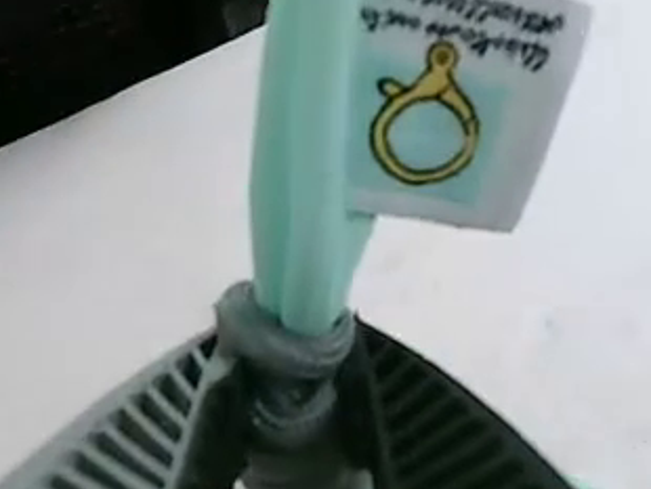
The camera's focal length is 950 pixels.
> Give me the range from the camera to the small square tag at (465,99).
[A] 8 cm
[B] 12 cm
[B] 12 cm
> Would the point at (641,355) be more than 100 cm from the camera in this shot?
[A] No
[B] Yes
[A] No
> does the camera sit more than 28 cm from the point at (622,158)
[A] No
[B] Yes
[B] Yes
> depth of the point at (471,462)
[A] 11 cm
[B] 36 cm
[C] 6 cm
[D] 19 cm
[A] 11 cm
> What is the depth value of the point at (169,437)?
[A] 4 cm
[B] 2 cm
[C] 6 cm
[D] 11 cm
[D] 11 cm
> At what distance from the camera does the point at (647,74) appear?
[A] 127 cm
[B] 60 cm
[B] 60 cm
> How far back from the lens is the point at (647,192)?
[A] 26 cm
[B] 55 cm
[B] 55 cm
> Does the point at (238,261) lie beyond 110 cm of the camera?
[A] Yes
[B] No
[B] No
